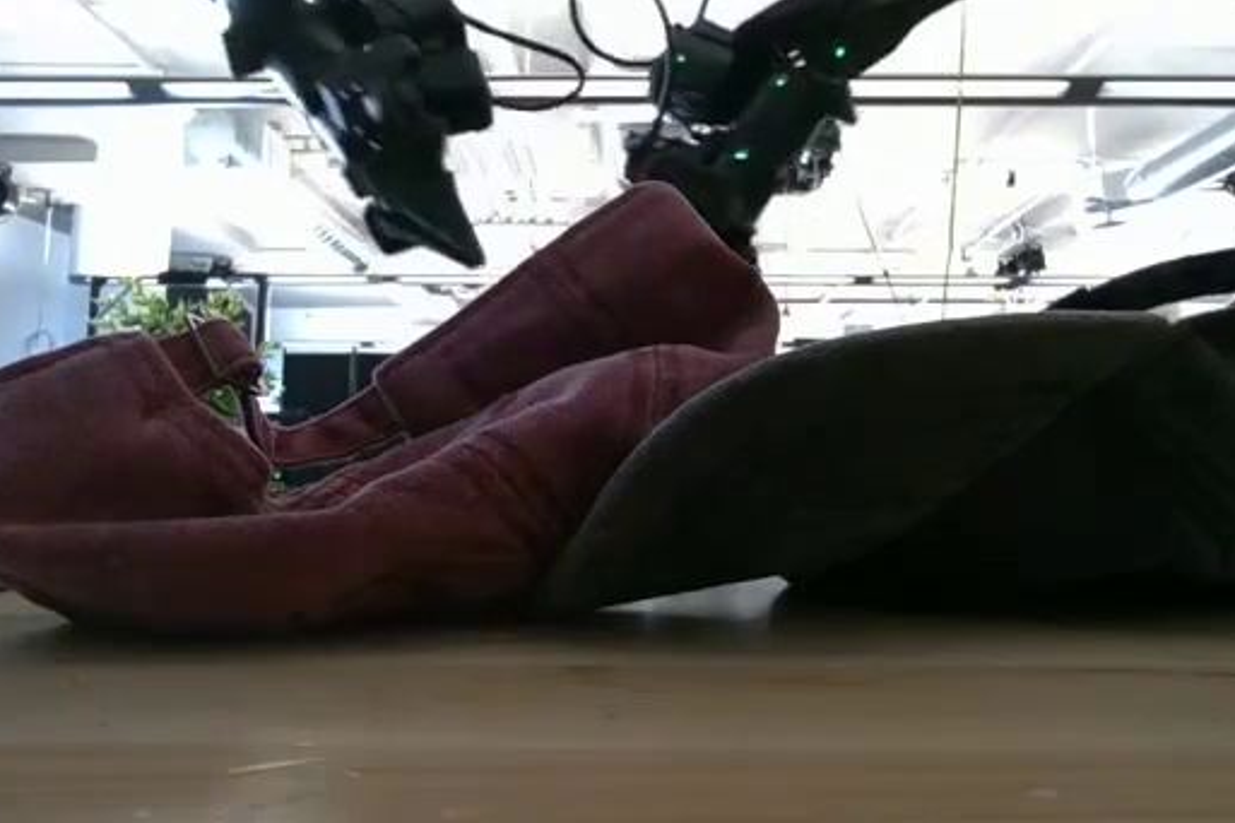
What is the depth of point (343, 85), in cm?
41.5
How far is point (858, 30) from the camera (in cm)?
53.6
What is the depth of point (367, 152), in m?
0.455
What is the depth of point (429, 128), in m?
0.475
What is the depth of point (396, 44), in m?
0.423
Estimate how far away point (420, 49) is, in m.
0.432
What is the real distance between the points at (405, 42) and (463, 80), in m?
0.081
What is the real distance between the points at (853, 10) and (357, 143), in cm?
33.9
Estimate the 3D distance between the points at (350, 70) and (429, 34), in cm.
15.6
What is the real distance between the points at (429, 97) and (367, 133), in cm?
5.6
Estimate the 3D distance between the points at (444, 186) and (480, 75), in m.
0.086
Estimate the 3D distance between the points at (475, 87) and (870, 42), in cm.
27.7
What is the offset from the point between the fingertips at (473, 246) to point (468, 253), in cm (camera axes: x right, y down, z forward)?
-0.5, 0.3, 0.9
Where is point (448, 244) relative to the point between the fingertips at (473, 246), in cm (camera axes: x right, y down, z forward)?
-1.7, -0.3, 1.0
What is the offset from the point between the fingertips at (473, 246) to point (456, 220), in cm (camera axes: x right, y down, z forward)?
-0.7, -1.4, -1.4
